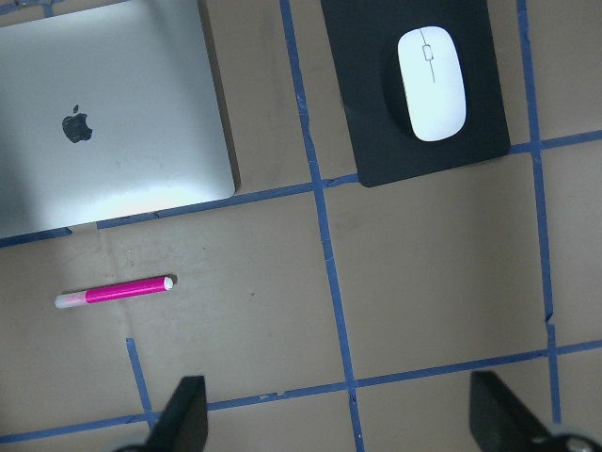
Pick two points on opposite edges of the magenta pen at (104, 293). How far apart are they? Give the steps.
Real span ~ 14.1 cm
Edge pixels: (54, 302), (172, 282)
Span in the image = sqrt((172 - 54)**2 + (302 - 282)**2) = 120 px
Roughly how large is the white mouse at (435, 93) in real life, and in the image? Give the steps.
Real span ~ 11.2 cm
Edge pixels: (422, 27), (444, 137)
Span in the image = sqrt((444 - 422)**2 + (137 - 27)**2) = 112 px
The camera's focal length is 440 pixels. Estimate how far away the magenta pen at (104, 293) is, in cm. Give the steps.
Distance = focal length * real span / span in the image = 440 * 14.1 / 120 = 51.7 cm
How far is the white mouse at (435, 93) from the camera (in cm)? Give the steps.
Distance = focal length * real span / span in the image = 440 * 11.2 / 112 = 44.0 cm
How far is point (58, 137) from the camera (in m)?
0.468
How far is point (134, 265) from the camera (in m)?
0.499
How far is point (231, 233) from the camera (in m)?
0.492
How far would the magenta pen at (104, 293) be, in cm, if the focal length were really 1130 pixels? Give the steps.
Distance = focal length * real span / span in the image = 1130 * 14.1 / 120 = 132.8 cm
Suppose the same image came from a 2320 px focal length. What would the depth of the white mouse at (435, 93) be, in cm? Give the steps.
Distance = focal length * real span / span in the image = 2320 * 11.2 / 112 = 232.0 cm
